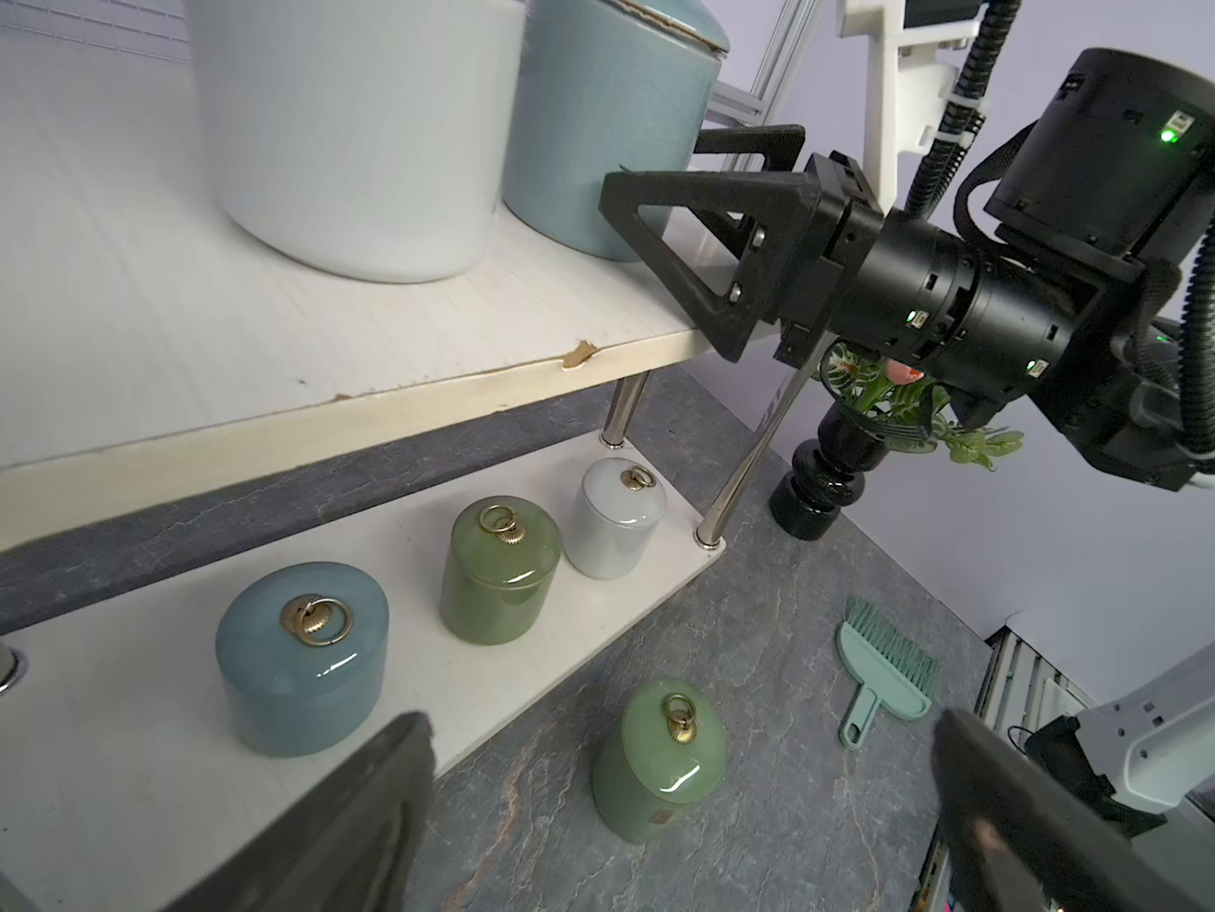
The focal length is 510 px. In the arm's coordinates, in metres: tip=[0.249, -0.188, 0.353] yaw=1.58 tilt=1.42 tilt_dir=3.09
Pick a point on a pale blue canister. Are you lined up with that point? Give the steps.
Pale blue canister: at (303, 628)
Going straight down, the gripper lands: below the picture
Offset right in the picture ≈ -0.130 m
Offset up in the picture ≈ 0.112 m
Picture right, in the arm's axes = (cos(yaw), sin(yaw)) = (cos(1.58), sin(1.58)) = (-0.009, 1.000)
Picture up, in the arm's axes = (-sin(yaw), cos(yaw)) = (-1.000, -0.009)
Move = offset right · picture right + offset up · picture up = -0.130 · (-0.009, 1.000) + 0.112 · (-1.000, -0.009) = (-0.111, -0.131) m
New position = tip + move = (0.249, -0.188) + (-0.111, -0.131) = (0.138, -0.319) m
Distance to move = √((-0.111)² + (-0.131)²) = 0.172 m
Lined up (within 0.02 m)? 0.172 ≥ 0.02, so no
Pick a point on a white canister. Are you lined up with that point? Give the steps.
White canister: at (616, 511)
Going straight down, the gripper lands: below the picture
Offset right in the picture ≈ 0.023 m
Offset up in the picture ≈ 0.258 m
Picture right, in the arm's axes = (cos(yaw), sin(yaw)) = (cos(1.58), sin(1.58)) = (-0.009, 1.000)
Picture up, in the arm's axes = (-sin(yaw), cos(yaw)) = (-1.000, -0.009)
Move = offset right · picture right + offset up · picture up = 0.023 · (-0.009, 1.000) + 0.258 · (-1.000, -0.009) = (-0.258, 0.021) m
New position = tip + move = (0.249, -0.188) + (-0.258, 0.021) = (-0.009, -0.167) m
Distance to move = √((-0.258)² + 0.021²) = 0.259 m
Lined up (within 0.02 m)? 0.259 ≥ 0.02, so no
